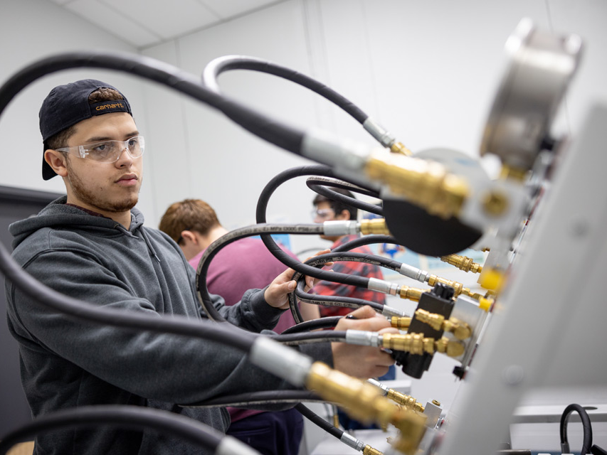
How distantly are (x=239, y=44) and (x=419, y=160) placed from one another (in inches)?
141

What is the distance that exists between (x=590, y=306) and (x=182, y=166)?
3675mm

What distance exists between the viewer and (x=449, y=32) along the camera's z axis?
118 inches

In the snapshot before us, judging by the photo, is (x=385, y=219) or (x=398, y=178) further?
(x=385, y=219)

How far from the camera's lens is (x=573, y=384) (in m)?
0.37

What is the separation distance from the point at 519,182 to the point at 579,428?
1.32m

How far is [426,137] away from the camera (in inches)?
117

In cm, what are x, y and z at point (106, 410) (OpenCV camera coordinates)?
(-18, 17, 40)

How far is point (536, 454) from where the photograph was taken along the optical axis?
1022mm

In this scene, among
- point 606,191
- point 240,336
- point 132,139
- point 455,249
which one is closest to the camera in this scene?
point 606,191

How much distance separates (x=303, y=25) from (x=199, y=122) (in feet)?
3.73

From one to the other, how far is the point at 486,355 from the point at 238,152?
11.0ft

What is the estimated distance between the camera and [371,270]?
1.69 meters

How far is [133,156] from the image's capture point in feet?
3.26

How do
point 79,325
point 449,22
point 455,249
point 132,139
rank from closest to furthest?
point 455,249
point 79,325
point 132,139
point 449,22

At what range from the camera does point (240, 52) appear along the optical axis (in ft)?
11.9

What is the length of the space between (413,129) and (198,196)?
5.81 ft

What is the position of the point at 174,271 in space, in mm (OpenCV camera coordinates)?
(-310, 107, 1063)

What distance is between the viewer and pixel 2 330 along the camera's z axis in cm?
248

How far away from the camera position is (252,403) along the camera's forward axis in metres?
0.51

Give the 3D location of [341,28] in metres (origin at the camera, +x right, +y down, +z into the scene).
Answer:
(0.28, -1.47, 3.29)

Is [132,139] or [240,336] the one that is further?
[132,139]

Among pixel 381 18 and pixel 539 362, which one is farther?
pixel 381 18
